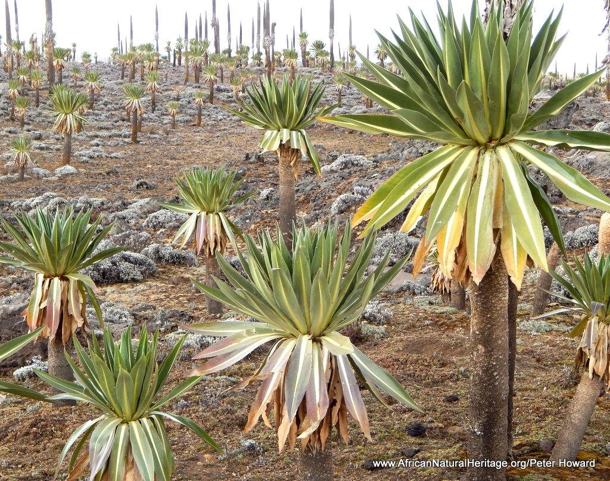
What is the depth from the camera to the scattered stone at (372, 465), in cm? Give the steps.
Edges: (362, 465), (380, 465)
Physical size across the line of sight ≈ 14.5 cm
Size in the image = 380 - 362 = 18 px
Focal length ≈ 550 px
Depth = focal length * physical size / size in the image = 550 * 14.5 / 18 = 443.1 cm
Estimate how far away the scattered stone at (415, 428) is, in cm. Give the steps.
Edges: (406, 429), (427, 429)
Physical size across the line of sight ≈ 18.7 cm
Size in the image = 427 - 406 = 21 px
Depth = focal length * physical size / size in the image = 550 * 18.7 / 21 = 489.8 cm
